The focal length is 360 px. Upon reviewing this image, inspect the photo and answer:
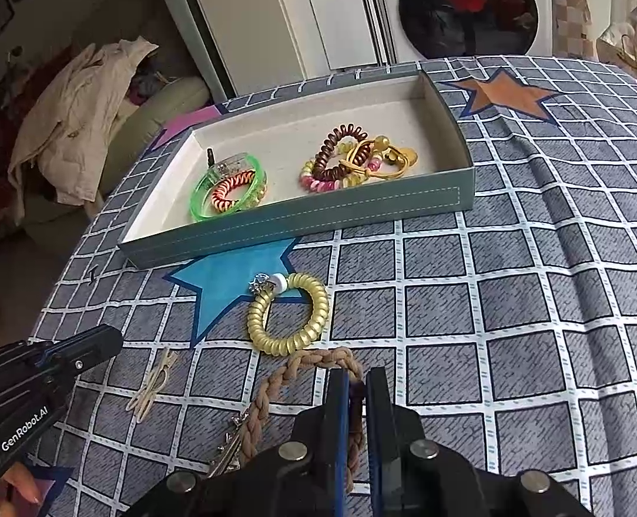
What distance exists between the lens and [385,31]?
103.3 centimetres

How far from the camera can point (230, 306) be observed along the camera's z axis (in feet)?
0.795

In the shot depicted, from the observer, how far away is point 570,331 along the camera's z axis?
15.6cm

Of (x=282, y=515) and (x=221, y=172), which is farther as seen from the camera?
(x=221, y=172)

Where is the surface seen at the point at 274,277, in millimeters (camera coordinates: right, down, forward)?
(-29, 12, 234)

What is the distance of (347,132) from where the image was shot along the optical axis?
0.297 meters

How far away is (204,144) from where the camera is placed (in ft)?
1.439

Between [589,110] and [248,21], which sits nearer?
[589,110]

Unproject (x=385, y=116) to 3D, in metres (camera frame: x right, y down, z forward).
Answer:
(0.068, -0.153, 0.361)

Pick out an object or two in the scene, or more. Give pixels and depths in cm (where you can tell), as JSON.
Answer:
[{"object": "braided bracelet", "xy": [263, 395]}, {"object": "tray", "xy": [305, 227], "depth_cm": 25.9}]

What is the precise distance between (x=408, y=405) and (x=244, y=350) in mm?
105

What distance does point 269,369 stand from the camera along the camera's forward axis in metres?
0.201

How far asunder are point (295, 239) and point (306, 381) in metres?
0.114

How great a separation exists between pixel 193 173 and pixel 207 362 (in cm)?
26.3

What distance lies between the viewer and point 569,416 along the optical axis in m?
0.128

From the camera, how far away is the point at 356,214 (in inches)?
9.76

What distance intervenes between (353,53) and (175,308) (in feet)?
4.336

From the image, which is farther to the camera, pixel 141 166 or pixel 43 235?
pixel 43 235
